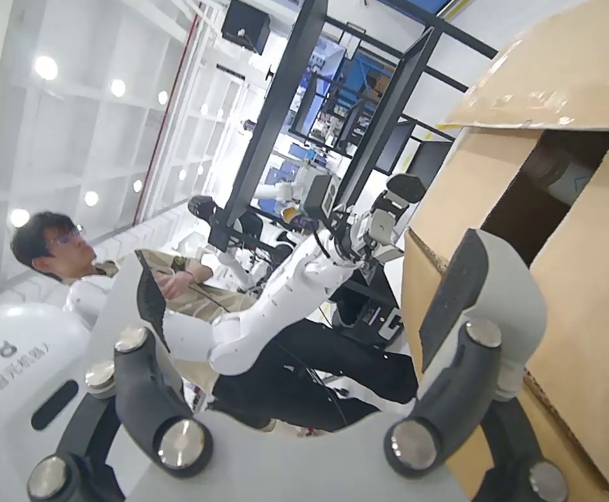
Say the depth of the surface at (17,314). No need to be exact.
39 cm
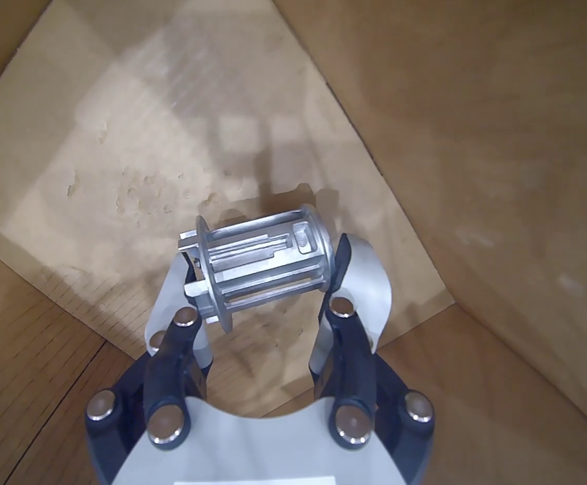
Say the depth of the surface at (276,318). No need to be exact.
18 cm
